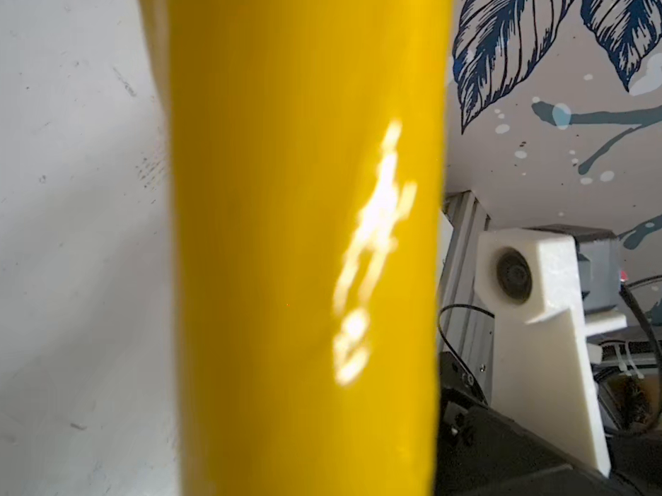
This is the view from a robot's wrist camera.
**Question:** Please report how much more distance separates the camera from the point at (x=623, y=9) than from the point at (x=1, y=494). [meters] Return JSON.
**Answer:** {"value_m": 0.209}

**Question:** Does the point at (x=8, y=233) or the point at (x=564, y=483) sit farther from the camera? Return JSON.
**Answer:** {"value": "point at (x=8, y=233)"}

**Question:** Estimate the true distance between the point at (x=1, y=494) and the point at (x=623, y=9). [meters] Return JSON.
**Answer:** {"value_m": 0.547}

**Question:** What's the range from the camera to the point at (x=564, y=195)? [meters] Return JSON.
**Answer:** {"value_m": 0.582}

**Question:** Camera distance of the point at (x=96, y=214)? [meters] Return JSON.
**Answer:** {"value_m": 0.267}

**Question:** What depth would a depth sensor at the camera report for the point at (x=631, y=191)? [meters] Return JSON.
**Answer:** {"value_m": 0.547}

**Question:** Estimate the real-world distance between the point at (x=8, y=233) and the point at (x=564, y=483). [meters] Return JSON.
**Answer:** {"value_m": 0.258}

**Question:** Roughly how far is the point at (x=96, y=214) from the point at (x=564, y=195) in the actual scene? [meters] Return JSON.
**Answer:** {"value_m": 0.518}

